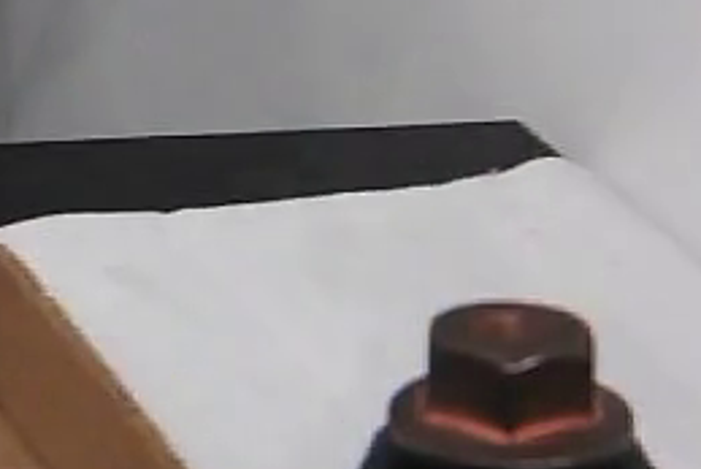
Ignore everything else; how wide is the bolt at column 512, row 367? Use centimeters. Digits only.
1.3

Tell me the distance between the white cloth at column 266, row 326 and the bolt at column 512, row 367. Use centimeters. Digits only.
49.8

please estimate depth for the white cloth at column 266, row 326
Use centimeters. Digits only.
59.0

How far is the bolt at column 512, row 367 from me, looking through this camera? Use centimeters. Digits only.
10.5

